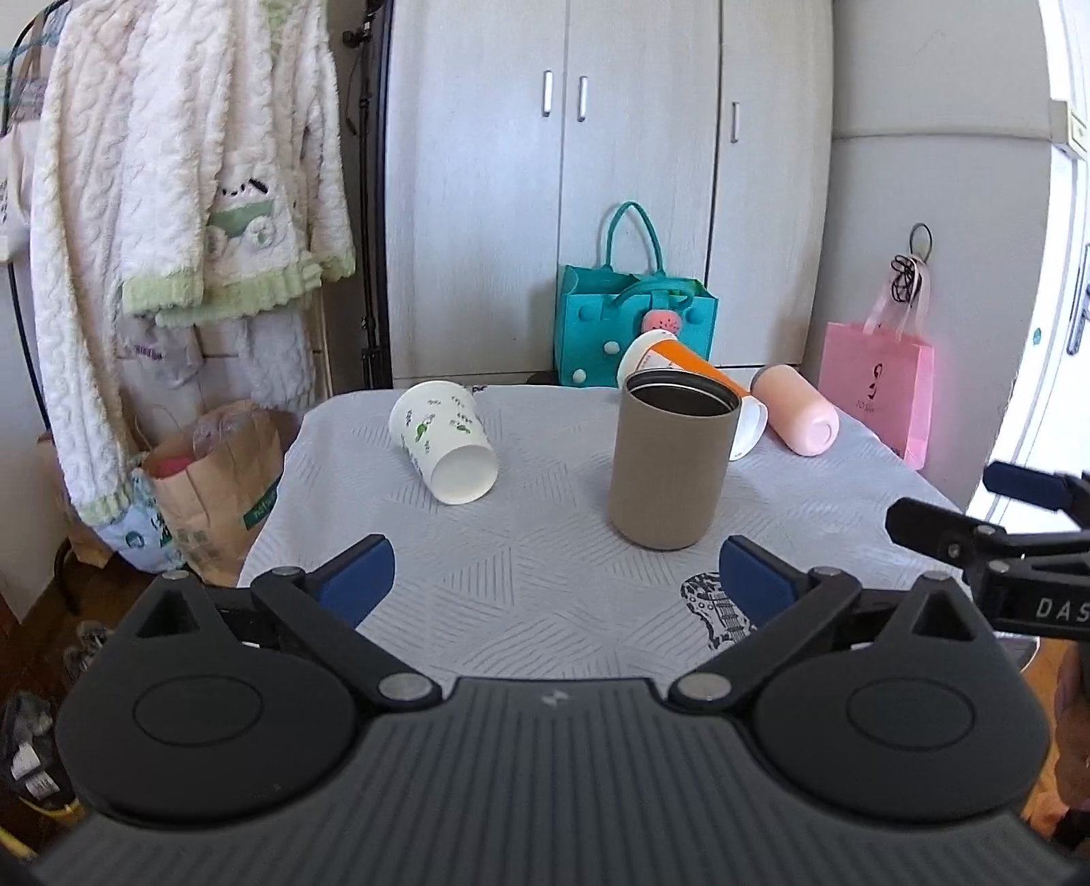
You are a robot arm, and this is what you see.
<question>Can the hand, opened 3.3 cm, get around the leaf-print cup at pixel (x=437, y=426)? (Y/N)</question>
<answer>N</answer>
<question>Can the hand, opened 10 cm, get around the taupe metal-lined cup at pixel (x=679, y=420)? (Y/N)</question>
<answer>Y</answer>
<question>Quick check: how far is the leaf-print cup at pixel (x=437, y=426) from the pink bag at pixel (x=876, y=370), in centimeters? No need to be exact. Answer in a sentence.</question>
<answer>The distance separating the leaf-print cup at pixel (x=437, y=426) and the pink bag at pixel (x=876, y=370) is roughly 95 cm.</answer>
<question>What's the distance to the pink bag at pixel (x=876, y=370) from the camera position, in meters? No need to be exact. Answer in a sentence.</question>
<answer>The range from the camera to the pink bag at pixel (x=876, y=370) is 0.91 m.</answer>
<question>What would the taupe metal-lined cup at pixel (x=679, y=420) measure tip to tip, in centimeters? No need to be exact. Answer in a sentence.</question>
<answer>Measured along its longest side, the taupe metal-lined cup at pixel (x=679, y=420) is about 12 cm.</answer>
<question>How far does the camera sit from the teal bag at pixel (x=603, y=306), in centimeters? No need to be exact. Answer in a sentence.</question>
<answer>The teal bag at pixel (x=603, y=306) has a depth from the camera of 87 cm.</answer>
